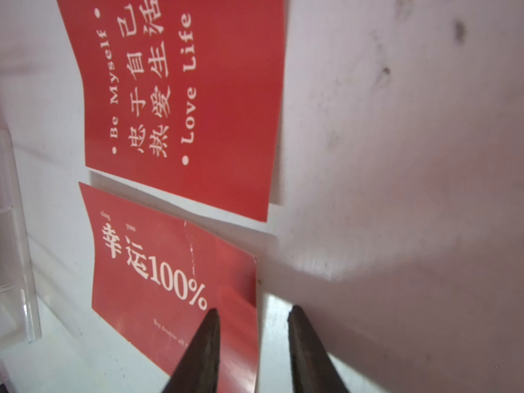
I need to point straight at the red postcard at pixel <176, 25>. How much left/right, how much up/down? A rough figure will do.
About 1 in left and 4 in up.
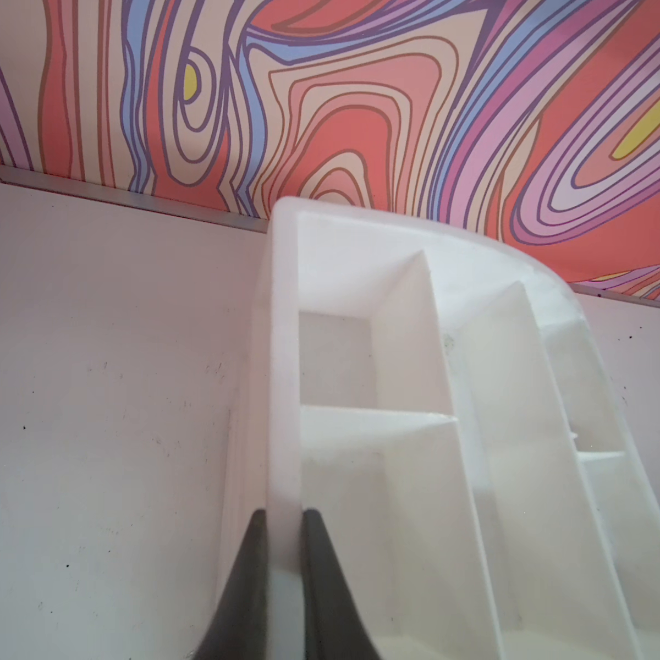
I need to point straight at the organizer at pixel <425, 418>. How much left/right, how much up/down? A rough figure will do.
About 2 in right and 0 in up.
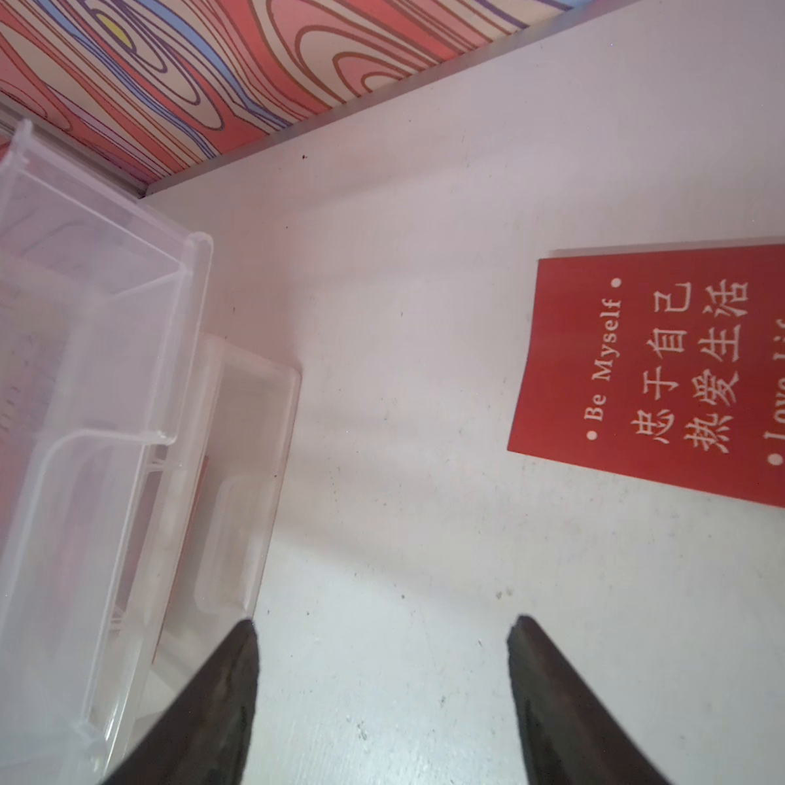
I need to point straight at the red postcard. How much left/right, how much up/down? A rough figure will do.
About 6 in right and 1 in up.
